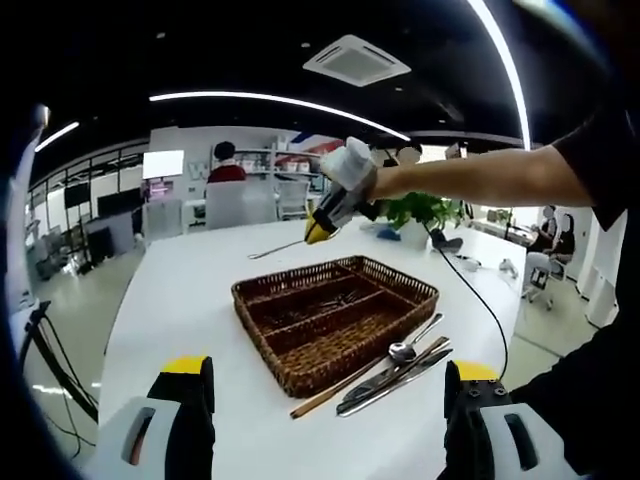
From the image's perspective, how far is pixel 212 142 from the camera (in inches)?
146.04

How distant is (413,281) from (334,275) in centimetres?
19.3

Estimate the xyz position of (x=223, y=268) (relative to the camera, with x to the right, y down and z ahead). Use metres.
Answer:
(-0.315, 0.029, 0.557)

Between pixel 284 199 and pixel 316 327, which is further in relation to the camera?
pixel 284 199

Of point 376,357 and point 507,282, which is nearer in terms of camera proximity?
point 376,357

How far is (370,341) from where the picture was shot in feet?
0.876

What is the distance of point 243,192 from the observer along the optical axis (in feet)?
3.715

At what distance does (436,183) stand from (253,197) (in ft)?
3.637

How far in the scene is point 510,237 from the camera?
2155 millimetres

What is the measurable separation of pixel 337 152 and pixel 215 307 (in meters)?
0.372

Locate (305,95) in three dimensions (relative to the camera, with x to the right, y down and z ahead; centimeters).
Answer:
(-47.0, -289.8, 291.1)

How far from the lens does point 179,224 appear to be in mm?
1613

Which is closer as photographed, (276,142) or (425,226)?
(425,226)

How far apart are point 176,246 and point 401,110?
418.1cm

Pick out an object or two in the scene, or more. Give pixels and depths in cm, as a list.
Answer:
- wooden stick (350, 378): 25.4 cm
- white glove (352, 171): 29.4 cm
- green plant (420, 207): 76.4 cm
- spoon (406, 348): 29.5 cm
- wicker tray (336, 317): 34.1 cm
- white counter (190, 301): 38.6 cm

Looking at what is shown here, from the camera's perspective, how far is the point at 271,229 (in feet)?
3.399

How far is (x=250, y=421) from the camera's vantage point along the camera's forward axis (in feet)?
0.579

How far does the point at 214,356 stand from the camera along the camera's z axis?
0.861 ft
